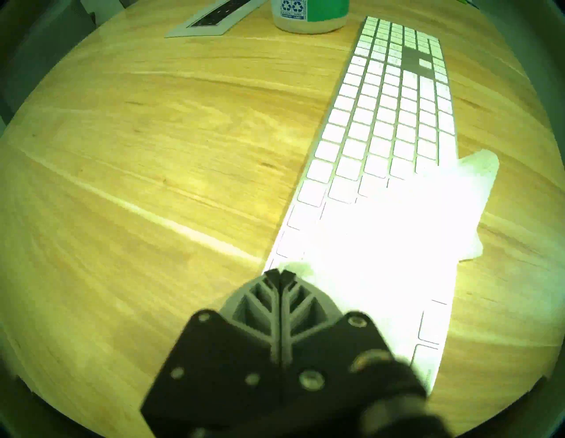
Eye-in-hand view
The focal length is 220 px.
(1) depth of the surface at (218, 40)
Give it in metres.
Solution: approx. 0.264 metres
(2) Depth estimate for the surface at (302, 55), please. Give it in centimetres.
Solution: approx. 22.9 centimetres
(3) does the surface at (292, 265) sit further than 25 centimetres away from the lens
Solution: no
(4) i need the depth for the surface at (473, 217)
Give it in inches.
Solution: approx. 5.3 inches
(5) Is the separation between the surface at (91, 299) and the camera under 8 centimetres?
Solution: no
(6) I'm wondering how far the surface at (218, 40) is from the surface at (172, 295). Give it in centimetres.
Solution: approx. 32.5 centimetres
